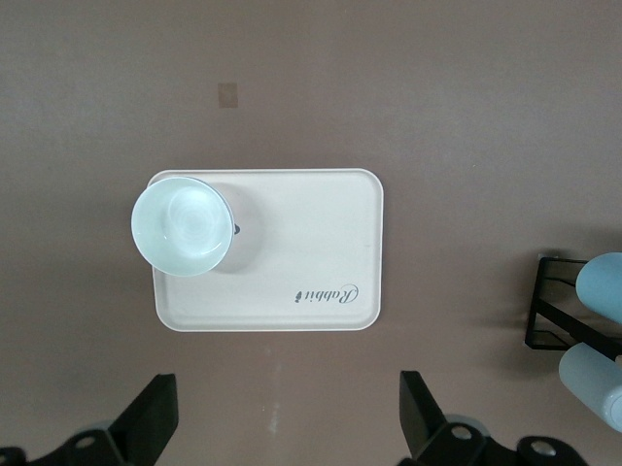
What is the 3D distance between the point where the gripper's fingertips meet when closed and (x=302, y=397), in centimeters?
42.2

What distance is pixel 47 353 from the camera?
1.754 ft

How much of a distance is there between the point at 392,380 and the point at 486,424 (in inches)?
6.42

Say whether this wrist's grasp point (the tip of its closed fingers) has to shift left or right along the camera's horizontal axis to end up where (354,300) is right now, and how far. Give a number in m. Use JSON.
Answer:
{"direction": "right", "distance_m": 0.066}

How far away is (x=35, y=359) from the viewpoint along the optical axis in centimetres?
53.6

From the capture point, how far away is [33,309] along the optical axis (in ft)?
1.713

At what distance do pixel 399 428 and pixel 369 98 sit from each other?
0.473 m

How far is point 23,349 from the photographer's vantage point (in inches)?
20.99

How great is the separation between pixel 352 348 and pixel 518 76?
41.8cm

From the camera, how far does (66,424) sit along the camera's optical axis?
21.88 inches

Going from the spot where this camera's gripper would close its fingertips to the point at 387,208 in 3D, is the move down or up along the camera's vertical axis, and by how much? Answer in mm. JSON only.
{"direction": "up", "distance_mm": 101}

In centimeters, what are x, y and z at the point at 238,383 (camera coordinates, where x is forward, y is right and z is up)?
(54.5, -11.0, -21.3)

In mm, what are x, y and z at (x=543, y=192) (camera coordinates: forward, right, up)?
(495, 304, 59)

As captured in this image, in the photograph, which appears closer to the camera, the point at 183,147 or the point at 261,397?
the point at 183,147

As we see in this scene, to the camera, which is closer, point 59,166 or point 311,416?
point 59,166

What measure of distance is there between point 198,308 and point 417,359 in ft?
1.044

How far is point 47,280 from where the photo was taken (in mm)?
514

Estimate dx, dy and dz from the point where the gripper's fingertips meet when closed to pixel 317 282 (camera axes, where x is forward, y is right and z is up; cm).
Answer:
(35.1, 1.5, 0.0)

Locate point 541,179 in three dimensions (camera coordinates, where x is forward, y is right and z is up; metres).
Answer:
(0.492, 0.300, 0.077)

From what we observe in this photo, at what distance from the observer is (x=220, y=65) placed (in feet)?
1.519

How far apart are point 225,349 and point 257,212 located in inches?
7.97

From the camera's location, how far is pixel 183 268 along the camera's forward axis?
462 millimetres

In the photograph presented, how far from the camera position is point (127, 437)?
11.3 centimetres

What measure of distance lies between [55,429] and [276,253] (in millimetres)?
429

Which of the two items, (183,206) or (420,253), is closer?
(183,206)
